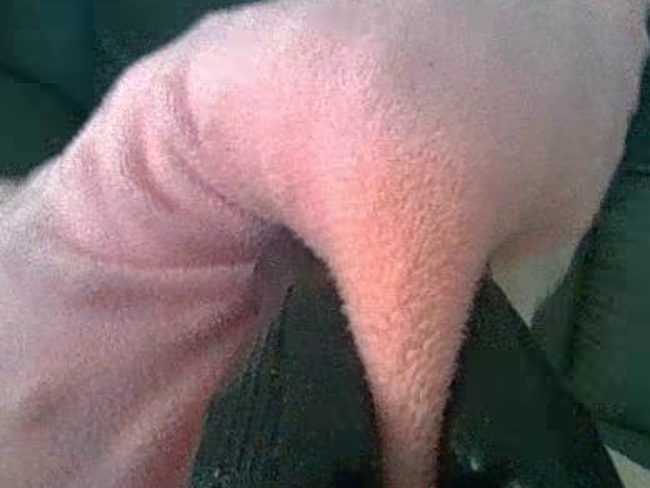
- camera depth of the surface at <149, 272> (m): 0.109
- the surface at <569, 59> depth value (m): 0.100
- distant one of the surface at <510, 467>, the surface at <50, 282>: surface at <50, 282>
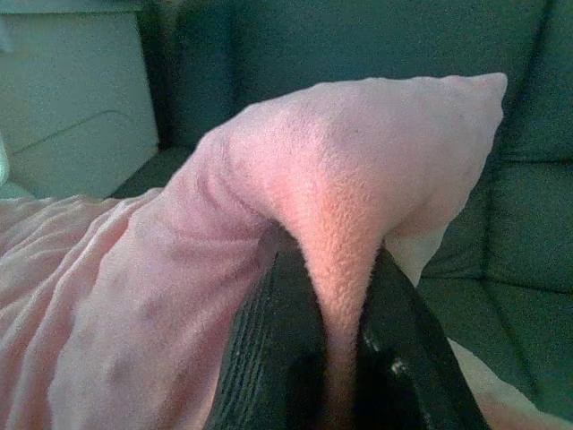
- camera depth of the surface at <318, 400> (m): 0.061
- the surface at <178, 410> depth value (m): 0.082
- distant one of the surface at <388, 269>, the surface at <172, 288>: surface at <172, 288>
